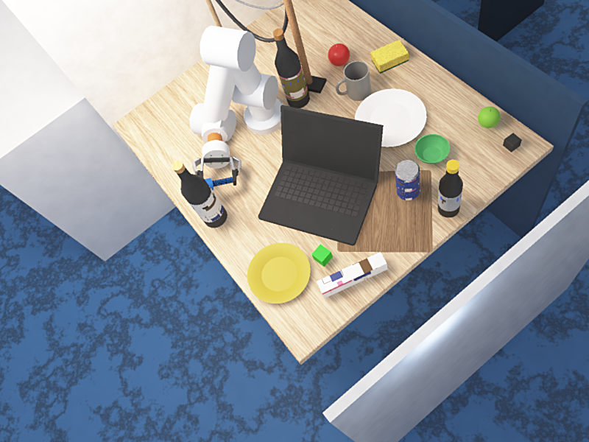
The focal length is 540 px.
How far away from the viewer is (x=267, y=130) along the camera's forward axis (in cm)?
174.9

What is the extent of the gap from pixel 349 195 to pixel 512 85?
0.583m

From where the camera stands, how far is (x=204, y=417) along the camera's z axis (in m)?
2.143

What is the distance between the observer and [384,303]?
7.202ft

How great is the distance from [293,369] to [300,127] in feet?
3.381

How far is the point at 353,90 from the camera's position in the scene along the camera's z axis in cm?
171.4

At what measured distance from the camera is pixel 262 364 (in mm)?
2189

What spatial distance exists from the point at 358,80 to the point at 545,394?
4.228 feet

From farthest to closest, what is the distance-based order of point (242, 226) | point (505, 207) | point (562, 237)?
point (505, 207)
point (242, 226)
point (562, 237)

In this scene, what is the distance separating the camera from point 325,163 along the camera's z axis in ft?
5.337

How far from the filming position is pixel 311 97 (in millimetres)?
1799

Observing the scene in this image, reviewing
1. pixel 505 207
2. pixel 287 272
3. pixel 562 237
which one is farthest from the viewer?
pixel 505 207

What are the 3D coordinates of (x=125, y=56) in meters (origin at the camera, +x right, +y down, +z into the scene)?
(-0.554, -0.539, 1.776)

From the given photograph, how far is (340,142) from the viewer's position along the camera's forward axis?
1.562 meters

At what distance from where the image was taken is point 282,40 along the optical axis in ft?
5.100

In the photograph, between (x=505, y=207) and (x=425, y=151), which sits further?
(x=505, y=207)

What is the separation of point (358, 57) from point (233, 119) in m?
0.475

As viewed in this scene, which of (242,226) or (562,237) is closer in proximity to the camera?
(562,237)

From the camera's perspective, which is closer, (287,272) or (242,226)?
(287,272)

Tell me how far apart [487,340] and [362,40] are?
1059mm

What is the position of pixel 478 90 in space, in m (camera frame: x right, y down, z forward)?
(0.599, -0.422, 1.761)

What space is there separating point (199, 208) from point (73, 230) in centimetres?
101.0

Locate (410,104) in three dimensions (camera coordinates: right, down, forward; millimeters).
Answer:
(362, -362, 1694)
